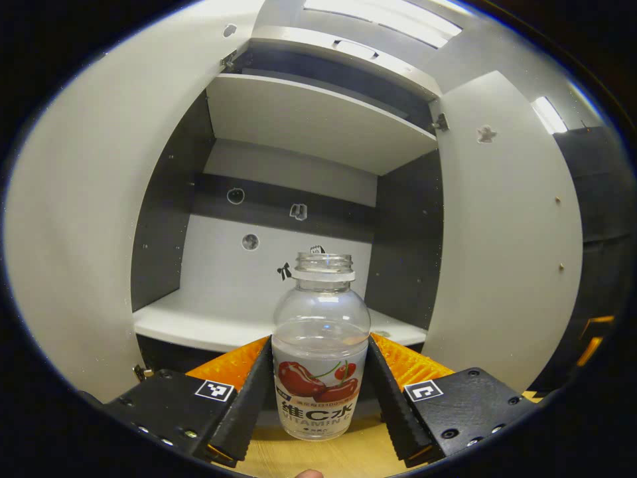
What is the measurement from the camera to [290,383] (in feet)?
0.32

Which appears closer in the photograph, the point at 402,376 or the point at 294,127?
the point at 402,376

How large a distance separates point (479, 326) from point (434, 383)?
259 mm

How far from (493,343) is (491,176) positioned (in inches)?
11.56

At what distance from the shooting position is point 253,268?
48.0 centimetres

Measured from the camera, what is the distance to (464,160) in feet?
1.01

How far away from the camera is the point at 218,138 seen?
0.45m

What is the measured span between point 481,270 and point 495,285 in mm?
38

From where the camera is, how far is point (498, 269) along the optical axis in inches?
8.78

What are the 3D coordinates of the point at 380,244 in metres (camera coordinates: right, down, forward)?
(0.162, 0.016, 0.546)

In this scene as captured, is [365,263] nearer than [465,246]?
No

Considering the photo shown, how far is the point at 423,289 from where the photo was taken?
373mm

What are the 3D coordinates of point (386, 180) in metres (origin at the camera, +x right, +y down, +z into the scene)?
(0.190, -0.189, 0.564)

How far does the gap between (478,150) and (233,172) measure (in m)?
0.53

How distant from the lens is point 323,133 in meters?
0.43

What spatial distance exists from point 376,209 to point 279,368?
1.803 ft

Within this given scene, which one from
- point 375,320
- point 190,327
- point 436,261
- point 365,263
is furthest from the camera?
point 365,263

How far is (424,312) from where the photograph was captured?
0.35m

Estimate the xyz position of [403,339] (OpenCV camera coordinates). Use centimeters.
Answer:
(14.1, 19.1, 30.2)

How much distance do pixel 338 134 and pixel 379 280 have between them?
1.343 ft

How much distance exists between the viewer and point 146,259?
23.9cm

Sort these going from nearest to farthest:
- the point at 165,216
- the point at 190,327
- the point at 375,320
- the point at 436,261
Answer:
the point at 190,327
the point at 165,216
the point at 436,261
the point at 375,320

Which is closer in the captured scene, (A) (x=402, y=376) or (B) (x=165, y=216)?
(A) (x=402, y=376)
